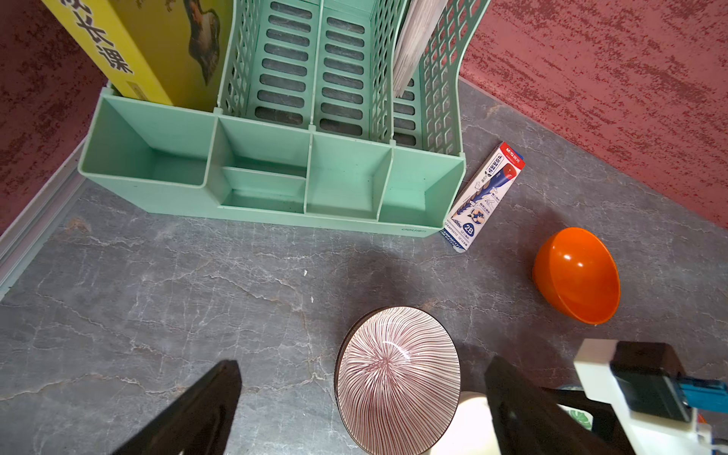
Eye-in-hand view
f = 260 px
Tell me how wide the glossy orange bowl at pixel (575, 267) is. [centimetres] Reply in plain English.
I'd say 11.9 cm.
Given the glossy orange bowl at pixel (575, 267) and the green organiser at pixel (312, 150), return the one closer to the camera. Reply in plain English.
The green organiser.
